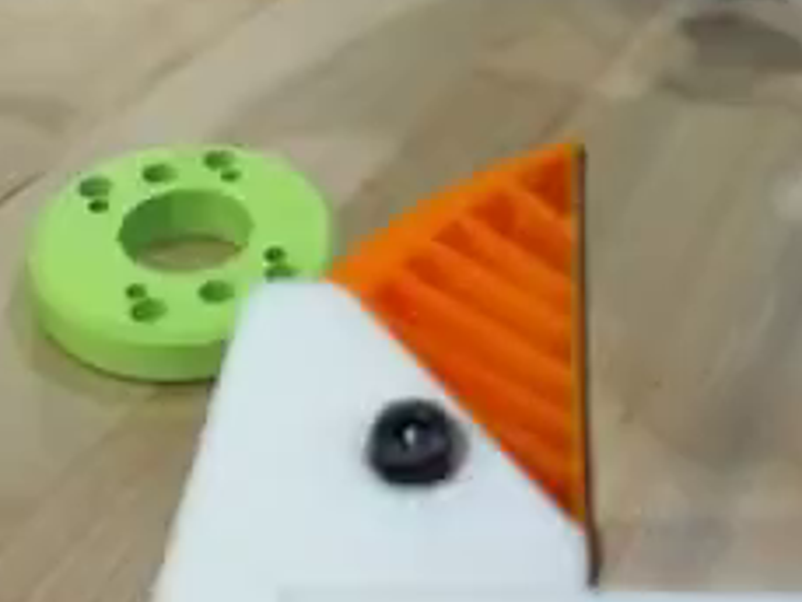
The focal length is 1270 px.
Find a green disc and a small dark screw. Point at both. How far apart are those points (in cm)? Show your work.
Green disc: at (138, 299), depth ≈ 35.9 cm
Small dark screw: at (418, 439), depth ≈ 13.1 cm
Offset in the image plane ≈ 10.8 cm
Depth offset = 35.9 - 13.1 = 22.8 cm
Total distance = √(offset in the image plane² + depth offset²) = √(10.8² + 22.8²) = 25.2 cm
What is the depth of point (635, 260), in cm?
42.7
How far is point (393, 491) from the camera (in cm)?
12.5
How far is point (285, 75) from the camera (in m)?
0.486
